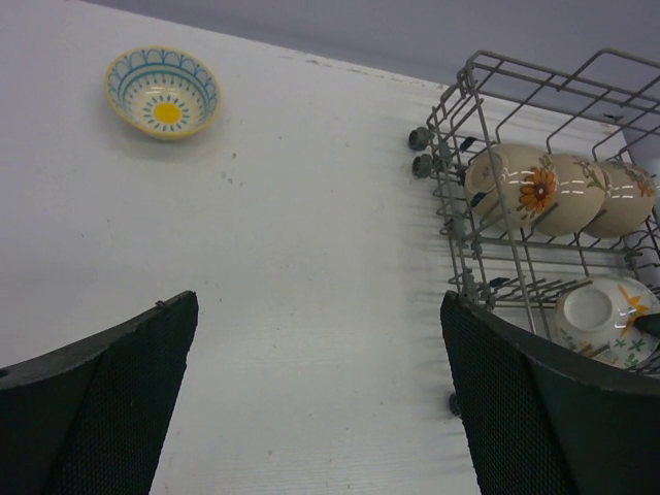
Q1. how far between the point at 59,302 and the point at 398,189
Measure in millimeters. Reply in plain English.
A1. Straight-line distance, the point at 59,302 to the point at 398,189: 431 millimeters.

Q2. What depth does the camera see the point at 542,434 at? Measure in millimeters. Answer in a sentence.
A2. The point at 542,434 appears at a camera distance of 74 millimeters.

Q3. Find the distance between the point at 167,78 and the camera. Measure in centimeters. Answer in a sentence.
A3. From where the picture was taken, the point at 167,78 is about 48.9 centimeters away.

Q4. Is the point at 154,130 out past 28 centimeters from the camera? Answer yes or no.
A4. Yes

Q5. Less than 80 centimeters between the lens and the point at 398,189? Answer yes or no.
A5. Yes

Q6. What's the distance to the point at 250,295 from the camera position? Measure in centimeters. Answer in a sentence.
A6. The distance between the lens and the point at 250,295 is 45.5 centimeters.

